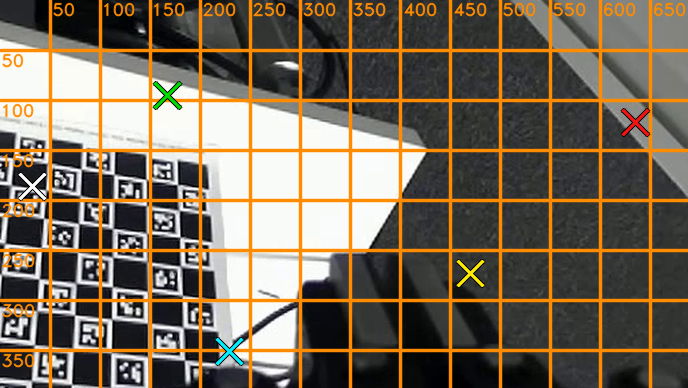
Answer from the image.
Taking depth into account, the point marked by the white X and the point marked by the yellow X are 1451 millimetres apart.
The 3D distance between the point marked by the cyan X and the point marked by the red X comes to 270 millimetres.
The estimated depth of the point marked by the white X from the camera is 512 millimetres.
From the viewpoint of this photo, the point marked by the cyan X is 500 millimetres away.
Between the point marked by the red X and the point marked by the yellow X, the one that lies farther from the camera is the point marked by the yellow X.
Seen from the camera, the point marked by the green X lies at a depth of 558 millimetres.
